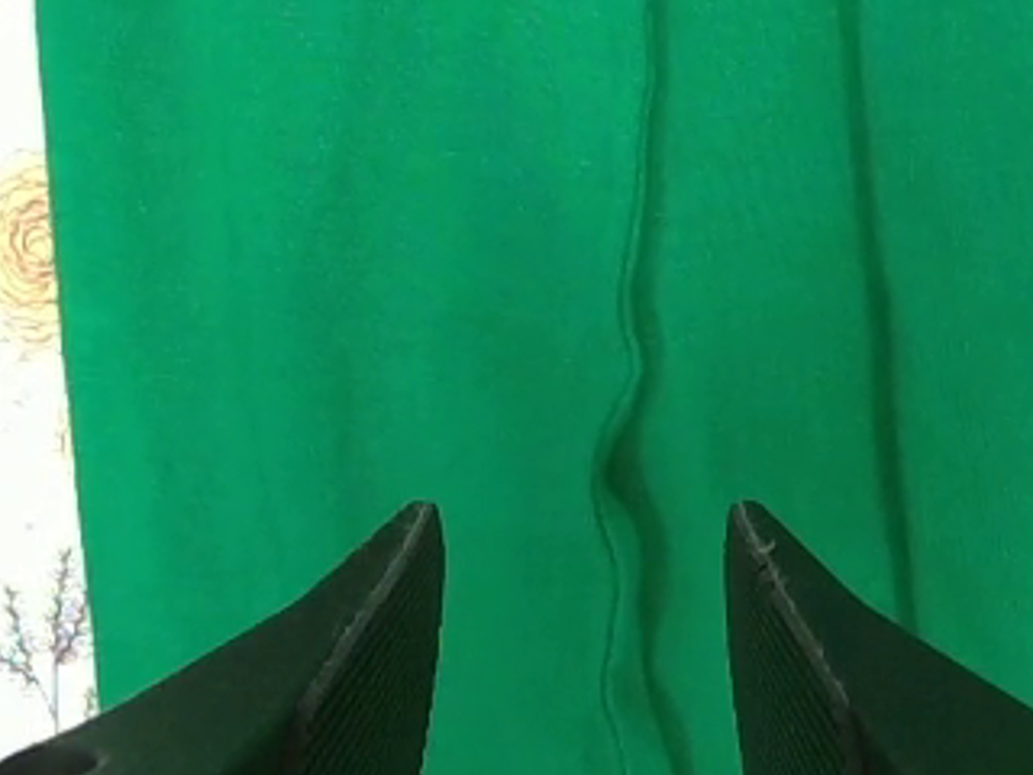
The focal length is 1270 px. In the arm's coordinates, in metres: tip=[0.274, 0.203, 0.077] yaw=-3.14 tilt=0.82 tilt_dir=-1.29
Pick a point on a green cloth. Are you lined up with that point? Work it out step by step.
Green cloth: pixel (937, 66)
Going straight down, the gripper lands at: (692, 455)
Gap right in the image ≈ 0.038 m
Gap up in the image ≈ 0.060 m
Image right, in the arm's axes = (cos(yaw), sin(yaw)) = (cos(-3.14), sin(-3.14)) = (-1.000, -0.002)
Image up, in the arm's axes = (-sin(yaw), cos(yaw)) = (0.002, -1.000)
Move = gap right × image right + gap up × image up = 0.038 × (-1.000, -0.002) + 0.060 × (0.002, -1.000) = (-0.038, -0.060) m
Goal = tip + move = (0.274, 0.203) + (-0.038, -0.060) = (0.236, 0.143) m
Length of the move = √((-0.038)² + (-0.060)²) = 0.071 m
Lined up (within 0.02 m)? 0.071 ≥ 0.02, so no
